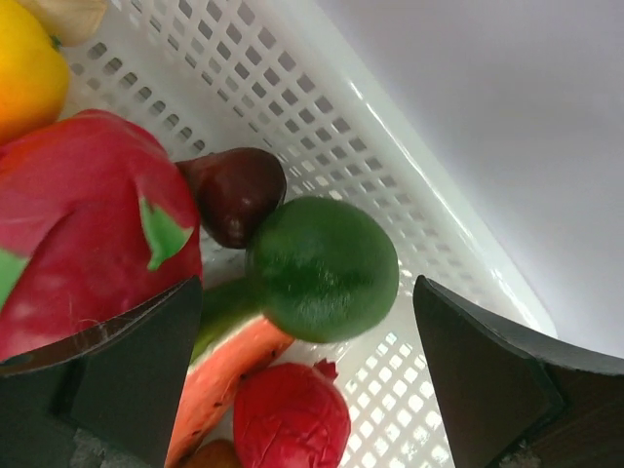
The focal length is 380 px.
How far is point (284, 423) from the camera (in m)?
0.188
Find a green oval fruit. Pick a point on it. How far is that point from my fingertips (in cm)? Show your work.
Where the fingertips would meet: at (305, 288), depth: about 14.9 cm
Green oval fruit: at (324, 262), depth: about 14.9 cm
Ahead = object depth - fingertip depth = 14.9 - 14.9 = 0.0 cm
Right of the fingertips: about 0.7 cm
Down from the fingertips: about -1.0 cm
Total distance = sqrt(ahead^2 + right^2 + down^2) = sqrt(0.0^2 + 0.7^2 + (-1.0)^2) = 1.2 cm
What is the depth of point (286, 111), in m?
0.163
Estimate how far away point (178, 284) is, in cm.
13.6
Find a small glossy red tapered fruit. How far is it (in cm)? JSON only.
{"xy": [237, 184], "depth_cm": 17.1}
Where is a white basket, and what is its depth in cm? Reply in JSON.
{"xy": [215, 75], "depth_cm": 17.4}
